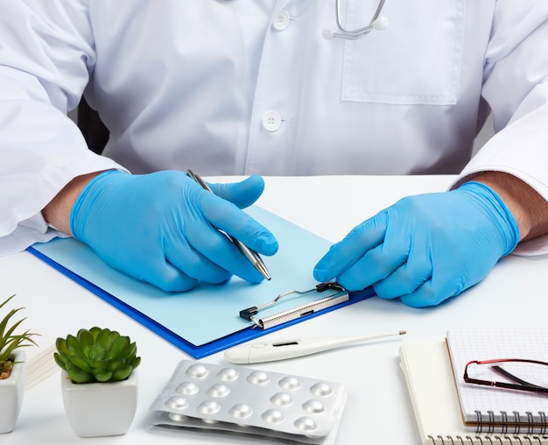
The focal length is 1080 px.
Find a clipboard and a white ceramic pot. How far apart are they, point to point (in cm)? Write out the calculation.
Clipboard: pixel (201, 303), depth ≈ 89.5 cm
White ceramic pot: pixel (100, 406), depth ≈ 71.3 cm
Difference in the image plane ≈ 7.7 cm
Depth difference = 89.5 - 71.3 = 18.2 cm
Distance = √(difference in the image plane² + depth difference²) = √(7.7² + 18.2²) = 19.8 cm
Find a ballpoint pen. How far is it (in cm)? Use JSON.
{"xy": [236, 242], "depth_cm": 93.6}
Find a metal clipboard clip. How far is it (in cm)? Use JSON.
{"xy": [298, 309], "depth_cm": 87.2}
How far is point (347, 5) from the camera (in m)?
1.23
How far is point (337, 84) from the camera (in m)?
1.25
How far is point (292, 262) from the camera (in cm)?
96.1
